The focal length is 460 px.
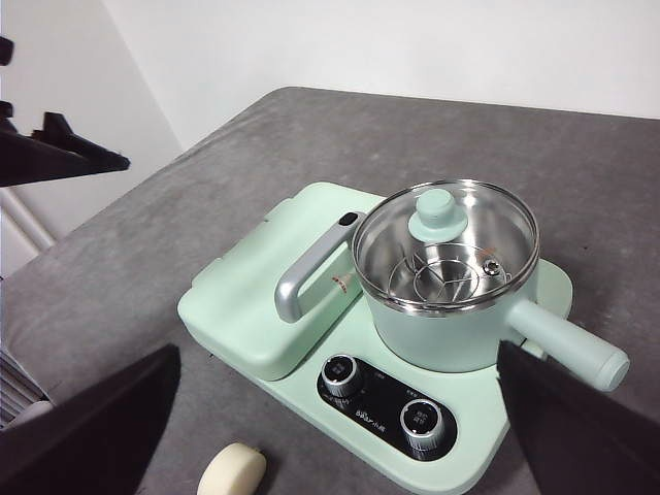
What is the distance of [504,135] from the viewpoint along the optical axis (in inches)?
28.73

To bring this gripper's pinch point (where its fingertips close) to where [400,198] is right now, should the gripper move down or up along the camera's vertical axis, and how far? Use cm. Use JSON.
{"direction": "up", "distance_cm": 7.5}

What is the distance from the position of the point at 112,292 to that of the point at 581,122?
0.75 meters

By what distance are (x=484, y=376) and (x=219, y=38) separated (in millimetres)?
1061

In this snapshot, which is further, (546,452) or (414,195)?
(414,195)

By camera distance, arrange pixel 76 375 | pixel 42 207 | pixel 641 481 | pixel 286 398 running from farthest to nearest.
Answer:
pixel 42 207
pixel 76 375
pixel 286 398
pixel 641 481

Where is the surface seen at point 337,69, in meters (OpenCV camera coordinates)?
(-0.001, -0.371, 0.980)

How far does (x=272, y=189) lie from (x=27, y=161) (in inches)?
18.70

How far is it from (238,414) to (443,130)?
55.5 cm

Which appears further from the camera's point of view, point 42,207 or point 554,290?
point 42,207

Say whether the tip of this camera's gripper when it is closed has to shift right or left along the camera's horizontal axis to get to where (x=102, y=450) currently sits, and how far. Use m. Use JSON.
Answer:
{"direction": "left", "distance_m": 0.046}

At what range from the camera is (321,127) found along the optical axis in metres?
0.91

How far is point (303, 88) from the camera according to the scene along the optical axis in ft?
3.53

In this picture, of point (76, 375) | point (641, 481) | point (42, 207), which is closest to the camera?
point (641, 481)

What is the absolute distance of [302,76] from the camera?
1.06 m

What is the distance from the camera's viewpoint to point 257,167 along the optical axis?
86.2 centimetres

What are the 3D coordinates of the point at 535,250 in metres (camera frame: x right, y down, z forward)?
(0.153, 0.003, 0.362)

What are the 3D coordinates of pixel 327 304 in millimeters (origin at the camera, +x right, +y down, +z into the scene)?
(-11, 59, 464)

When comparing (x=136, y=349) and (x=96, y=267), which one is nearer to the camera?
(x=136, y=349)

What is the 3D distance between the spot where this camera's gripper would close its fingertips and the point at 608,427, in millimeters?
63

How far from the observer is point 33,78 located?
1.25 meters

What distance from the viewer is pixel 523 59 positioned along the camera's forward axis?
0.73 m

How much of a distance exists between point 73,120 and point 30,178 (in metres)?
1.19

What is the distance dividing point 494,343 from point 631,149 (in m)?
0.42

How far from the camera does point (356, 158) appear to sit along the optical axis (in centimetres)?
79.8

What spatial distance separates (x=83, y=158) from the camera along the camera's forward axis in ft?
1.22

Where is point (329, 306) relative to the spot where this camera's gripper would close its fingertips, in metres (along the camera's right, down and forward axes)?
(-0.010, 0.031, 0.343)
